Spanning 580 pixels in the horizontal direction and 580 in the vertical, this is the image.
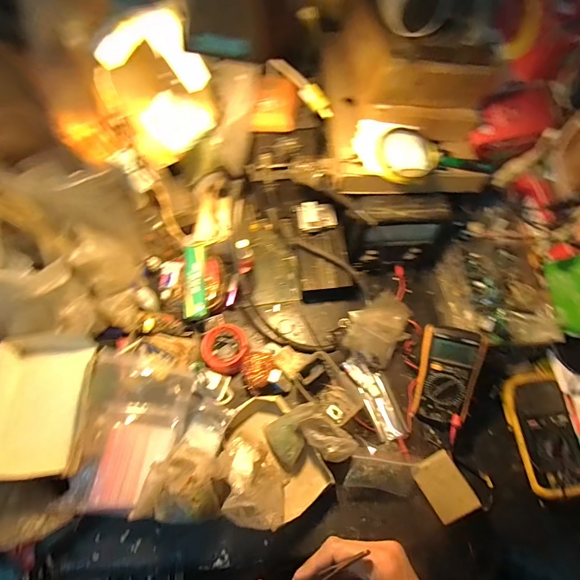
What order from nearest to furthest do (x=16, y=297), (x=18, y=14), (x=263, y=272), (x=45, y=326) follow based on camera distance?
1. (x=18, y=14)
2. (x=16, y=297)
3. (x=45, y=326)
4. (x=263, y=272)

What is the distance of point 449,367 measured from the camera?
0.555 metres

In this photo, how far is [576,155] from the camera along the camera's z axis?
1.825 feet

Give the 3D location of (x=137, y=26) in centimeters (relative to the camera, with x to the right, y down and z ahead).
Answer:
(-15.1, -26.1, 33.6)

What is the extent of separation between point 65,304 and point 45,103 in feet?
0.933

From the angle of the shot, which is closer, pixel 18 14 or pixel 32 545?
pixel 18 14

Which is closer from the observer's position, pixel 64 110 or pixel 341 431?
pixel 64 110

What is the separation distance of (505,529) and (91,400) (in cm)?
68.7

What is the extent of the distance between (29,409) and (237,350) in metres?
0.335

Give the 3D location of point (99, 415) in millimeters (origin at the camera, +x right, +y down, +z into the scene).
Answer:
(-309, 203, 551)

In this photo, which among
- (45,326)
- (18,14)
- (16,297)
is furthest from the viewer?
(45,326)

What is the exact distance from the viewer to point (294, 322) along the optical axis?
2.255ft

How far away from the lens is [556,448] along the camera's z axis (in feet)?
1.829

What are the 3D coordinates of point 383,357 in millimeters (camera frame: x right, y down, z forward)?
(174, 125, 631)

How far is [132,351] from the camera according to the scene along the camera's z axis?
60.1 cm

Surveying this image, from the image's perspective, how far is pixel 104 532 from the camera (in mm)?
543

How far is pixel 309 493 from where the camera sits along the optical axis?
56.4cm

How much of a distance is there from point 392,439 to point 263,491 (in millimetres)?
229

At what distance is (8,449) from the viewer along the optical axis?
49.2 cm

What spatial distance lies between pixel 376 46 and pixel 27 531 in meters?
0.850

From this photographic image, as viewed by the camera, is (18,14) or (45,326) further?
(45,326)

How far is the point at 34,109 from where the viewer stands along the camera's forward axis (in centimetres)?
42.2

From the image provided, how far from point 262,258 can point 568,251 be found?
564mm
